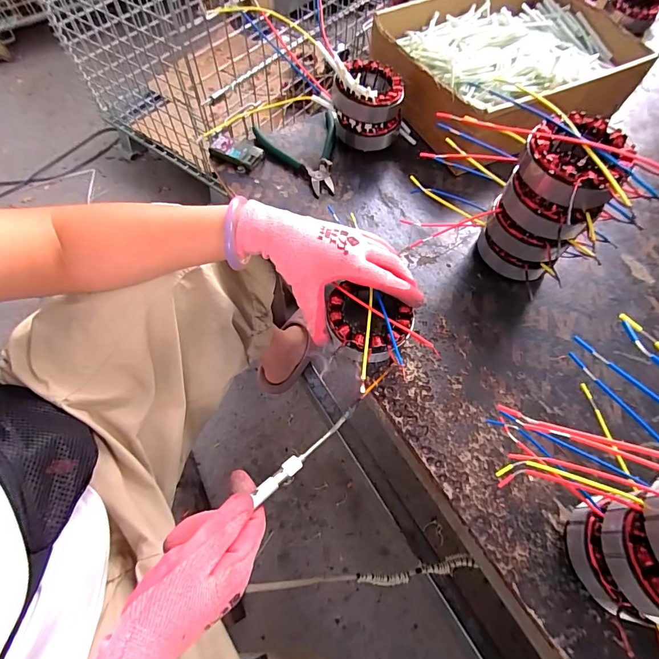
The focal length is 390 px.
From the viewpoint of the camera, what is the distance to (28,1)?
1.458 m

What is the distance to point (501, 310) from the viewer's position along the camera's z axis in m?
0.426

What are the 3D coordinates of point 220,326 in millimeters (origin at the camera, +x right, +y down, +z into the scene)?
(-137, -3, 488)

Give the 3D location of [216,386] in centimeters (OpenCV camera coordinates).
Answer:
(-15.5, 7.8, 52.9)

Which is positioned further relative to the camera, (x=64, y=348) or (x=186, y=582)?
(x=64, y=348)

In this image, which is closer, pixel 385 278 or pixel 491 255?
pixel 385 278

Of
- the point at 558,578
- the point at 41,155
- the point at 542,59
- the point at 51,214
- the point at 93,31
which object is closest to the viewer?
the point at 558,578

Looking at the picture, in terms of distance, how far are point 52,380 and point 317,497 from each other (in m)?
0.608

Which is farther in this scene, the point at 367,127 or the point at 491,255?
the point at 367,127

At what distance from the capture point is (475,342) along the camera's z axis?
0.407 metres

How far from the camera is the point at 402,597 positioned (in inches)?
29.62

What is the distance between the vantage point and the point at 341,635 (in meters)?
0.725

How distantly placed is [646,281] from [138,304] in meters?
0.572

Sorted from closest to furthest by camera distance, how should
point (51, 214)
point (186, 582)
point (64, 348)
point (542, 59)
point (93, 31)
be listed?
point (186, 582) → point (51, 214) → point (64, 348) → point (542, 59) → point (93, 31)

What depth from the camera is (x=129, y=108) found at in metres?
1.181

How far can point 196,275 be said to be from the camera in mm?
435

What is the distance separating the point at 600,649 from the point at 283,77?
134.5cm

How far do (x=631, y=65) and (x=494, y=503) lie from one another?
56.5 centimetres

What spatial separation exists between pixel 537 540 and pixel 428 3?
0.672m

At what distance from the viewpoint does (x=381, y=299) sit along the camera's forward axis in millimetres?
392

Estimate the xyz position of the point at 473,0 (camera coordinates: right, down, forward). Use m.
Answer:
(0.213, -0.486, 0.571)

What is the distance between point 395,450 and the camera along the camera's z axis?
2.916 ft
